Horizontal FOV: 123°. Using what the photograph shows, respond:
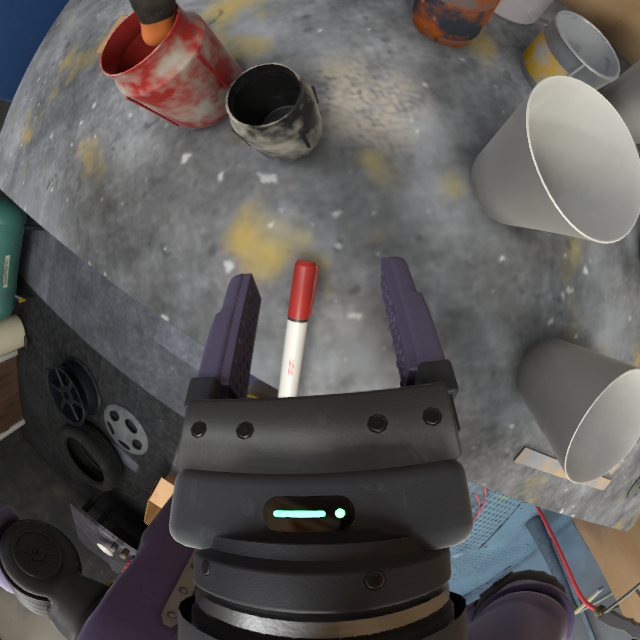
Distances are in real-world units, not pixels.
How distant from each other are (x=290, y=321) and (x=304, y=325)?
0.47 inches

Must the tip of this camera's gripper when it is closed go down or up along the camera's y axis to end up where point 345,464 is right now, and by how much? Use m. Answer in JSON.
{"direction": "down", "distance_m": 0.049}

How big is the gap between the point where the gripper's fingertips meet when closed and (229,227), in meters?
0.151

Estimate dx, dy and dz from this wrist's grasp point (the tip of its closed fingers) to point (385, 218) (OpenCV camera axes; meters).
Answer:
(0.054, -0.064, 0.097)

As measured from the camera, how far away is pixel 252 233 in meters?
0.241

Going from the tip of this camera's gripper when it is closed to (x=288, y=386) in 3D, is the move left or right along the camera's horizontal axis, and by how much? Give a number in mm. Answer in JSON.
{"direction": "left", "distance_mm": 27}

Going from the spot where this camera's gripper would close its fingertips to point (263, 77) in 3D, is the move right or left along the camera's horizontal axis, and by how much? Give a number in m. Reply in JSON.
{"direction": "left", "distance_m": 0.039}

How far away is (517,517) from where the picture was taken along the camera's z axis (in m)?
1.251

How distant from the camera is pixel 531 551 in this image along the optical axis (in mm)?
1346

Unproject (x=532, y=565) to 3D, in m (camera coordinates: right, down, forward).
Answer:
(1.589, 1.836, 1.259)

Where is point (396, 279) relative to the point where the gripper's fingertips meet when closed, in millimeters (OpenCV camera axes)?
(30, 3, -20)

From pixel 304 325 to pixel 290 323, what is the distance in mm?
12

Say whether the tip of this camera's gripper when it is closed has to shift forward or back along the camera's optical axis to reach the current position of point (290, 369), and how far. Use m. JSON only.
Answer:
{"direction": "forward", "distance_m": 0.120}

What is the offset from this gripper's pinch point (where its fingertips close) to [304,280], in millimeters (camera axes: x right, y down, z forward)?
(-11, -12, 99)

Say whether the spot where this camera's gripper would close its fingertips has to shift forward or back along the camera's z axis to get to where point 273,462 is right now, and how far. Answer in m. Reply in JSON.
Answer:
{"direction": "back", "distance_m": 0.068}

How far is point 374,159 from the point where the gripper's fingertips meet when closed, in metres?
0.148

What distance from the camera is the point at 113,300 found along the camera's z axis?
120.6 cm

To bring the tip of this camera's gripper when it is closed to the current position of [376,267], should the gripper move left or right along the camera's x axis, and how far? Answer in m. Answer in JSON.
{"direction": "right", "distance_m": 0.047}

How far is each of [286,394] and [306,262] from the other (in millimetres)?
116

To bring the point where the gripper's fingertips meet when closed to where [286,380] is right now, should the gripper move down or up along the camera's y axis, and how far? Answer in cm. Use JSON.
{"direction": "down", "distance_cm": 7.0}
